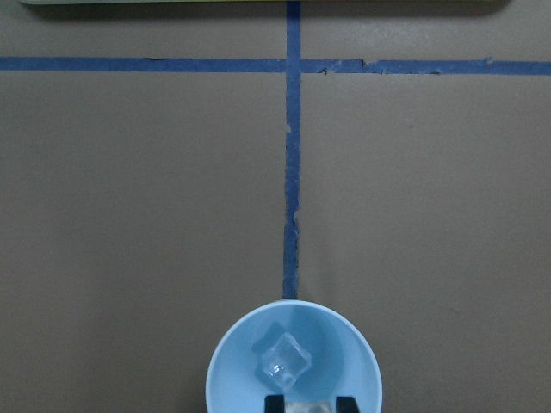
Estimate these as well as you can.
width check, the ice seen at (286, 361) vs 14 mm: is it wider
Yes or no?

yes

